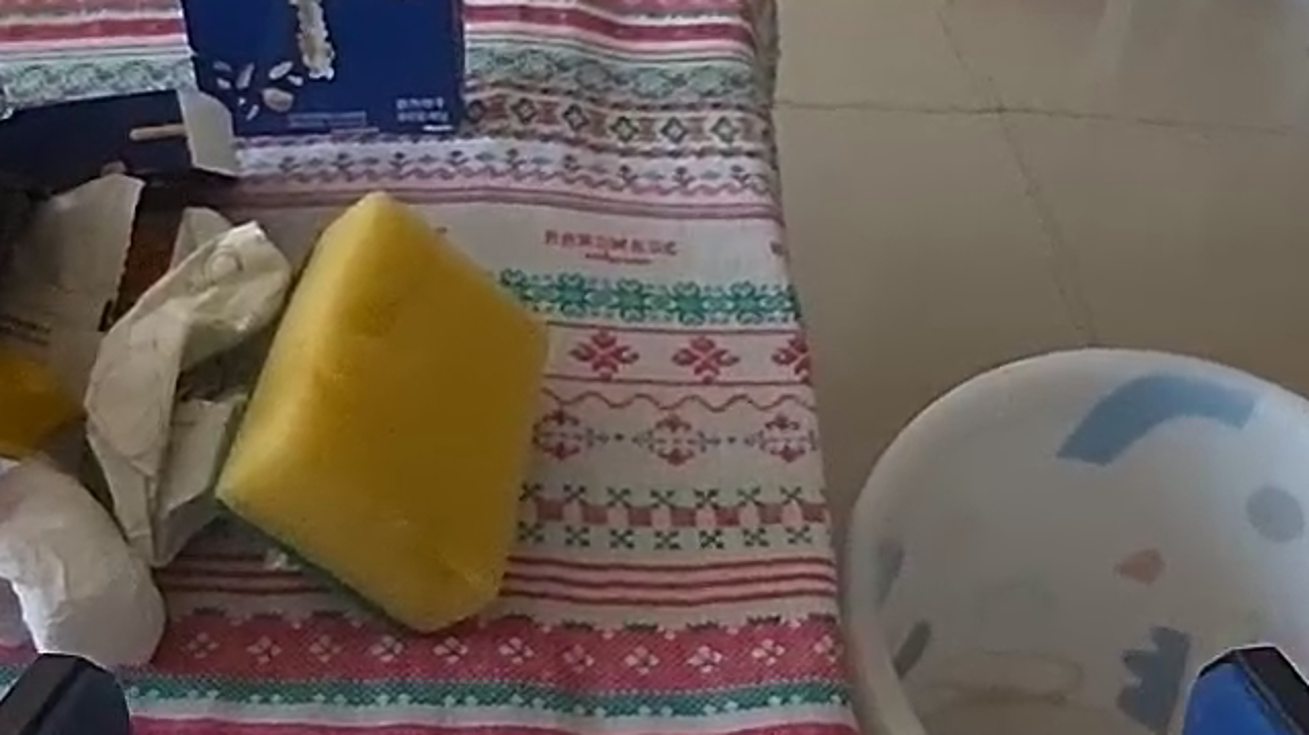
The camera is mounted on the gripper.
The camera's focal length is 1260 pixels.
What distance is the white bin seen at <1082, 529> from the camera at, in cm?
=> ~41.2 cm
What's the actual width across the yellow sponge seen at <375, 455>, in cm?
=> ~6.3 cm
